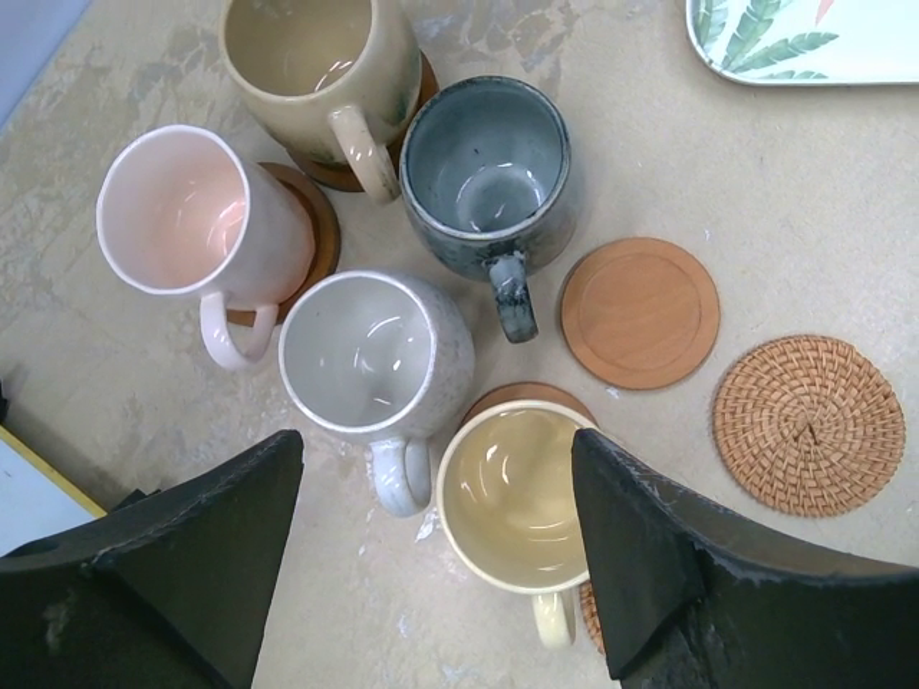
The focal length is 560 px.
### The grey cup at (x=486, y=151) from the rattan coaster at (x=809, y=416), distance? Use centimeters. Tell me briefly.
Around 23.6 cm.

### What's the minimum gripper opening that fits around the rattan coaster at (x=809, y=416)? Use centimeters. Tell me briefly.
It measures about 10.0 cm.

